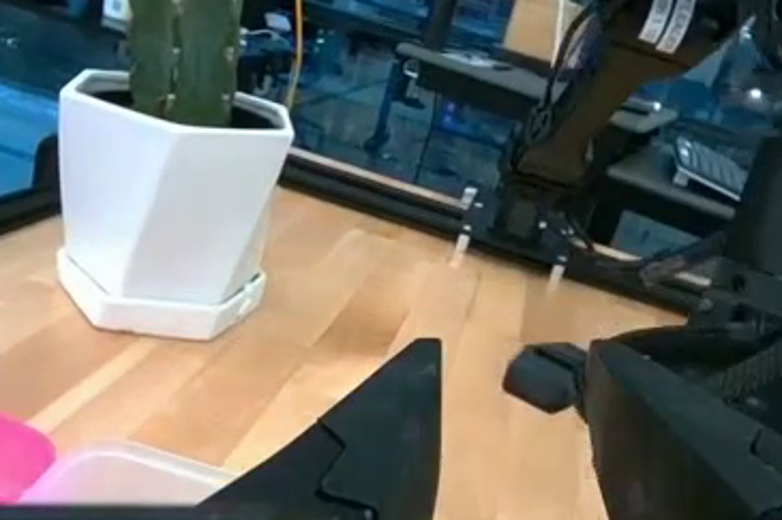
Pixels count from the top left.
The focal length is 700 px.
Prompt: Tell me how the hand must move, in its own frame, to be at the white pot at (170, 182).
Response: 16.9 cm to the left, then 3.8 cm down, then 27.7 cm forward

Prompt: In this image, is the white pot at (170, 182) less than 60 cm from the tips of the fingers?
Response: yes

